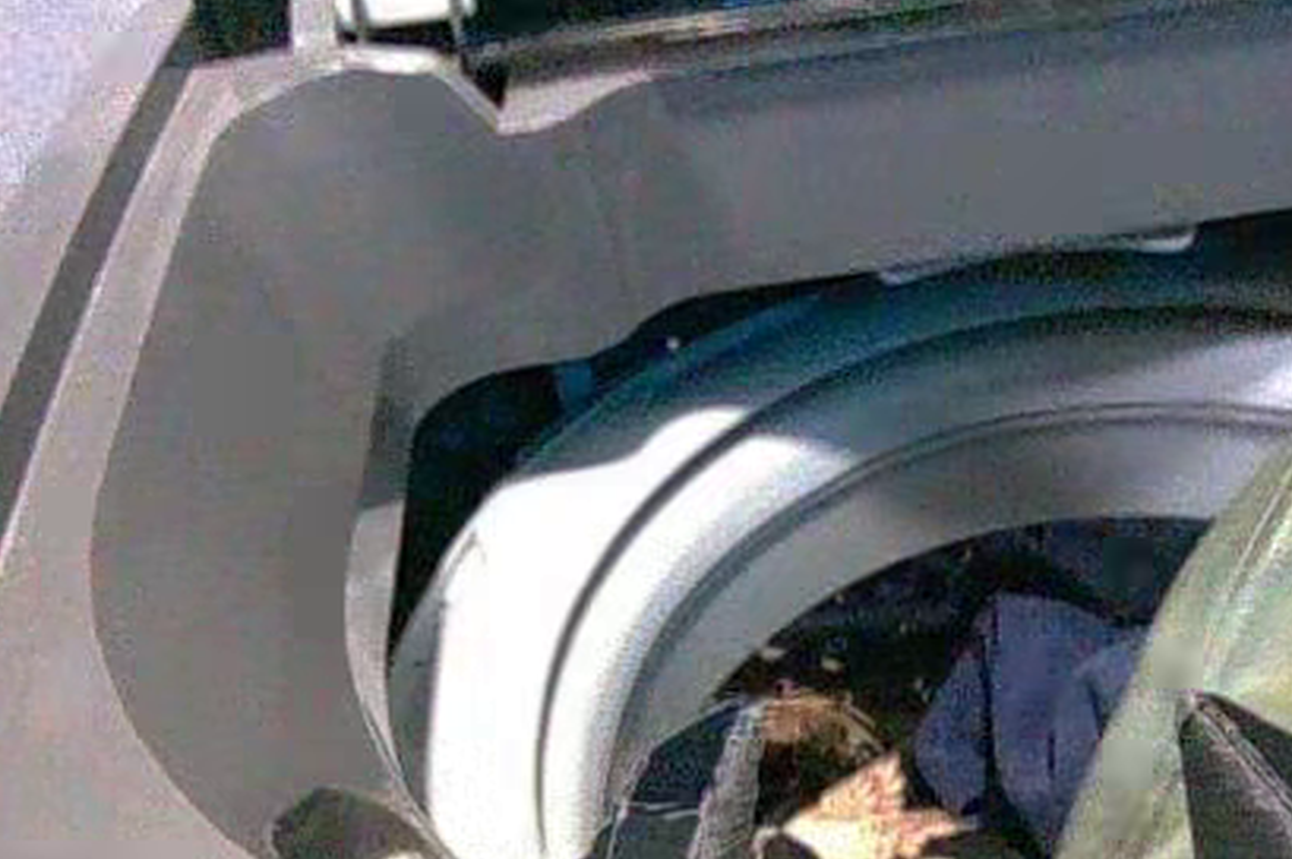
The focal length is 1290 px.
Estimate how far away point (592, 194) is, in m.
0.33
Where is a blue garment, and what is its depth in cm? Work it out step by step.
Pixel: (1021, 712)
Opposite edges: (973, 816), (1069, 603)
Size in pixels = √((1069 - 973)² + (816 - 603)²) = 234 px
Physical size ≈ 10.4 cm
Depth = focal length × physical size / size in pixels = 1290 × 10.4 / 234 = 57.3 cm
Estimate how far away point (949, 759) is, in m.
0.58
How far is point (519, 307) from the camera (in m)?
0.35
